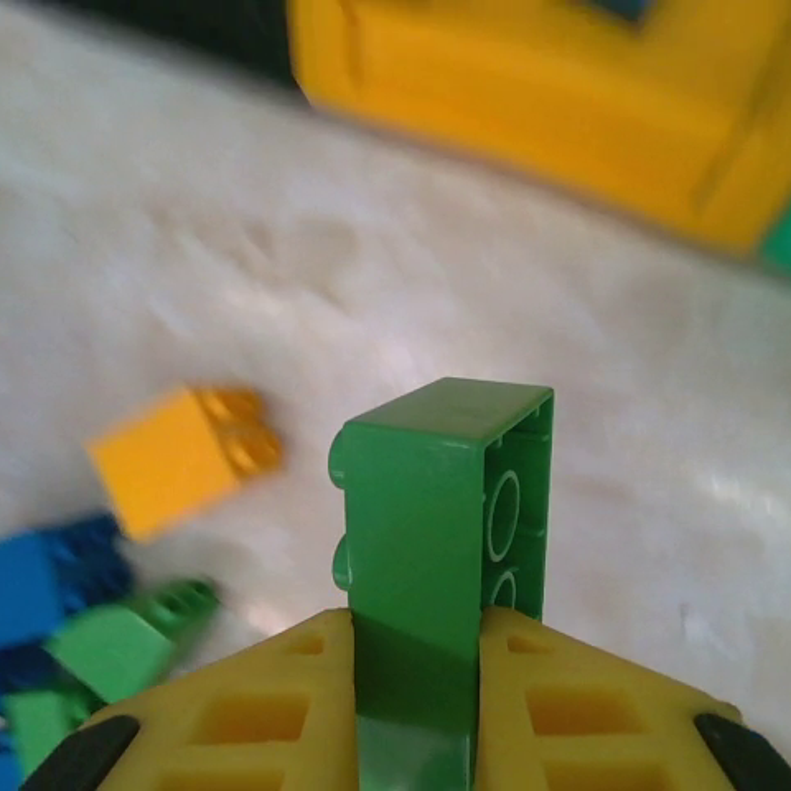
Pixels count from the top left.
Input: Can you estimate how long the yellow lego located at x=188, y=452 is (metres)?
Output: 0.050
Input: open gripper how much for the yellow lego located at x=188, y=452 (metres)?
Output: 0.032
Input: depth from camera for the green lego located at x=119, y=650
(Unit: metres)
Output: 0.188
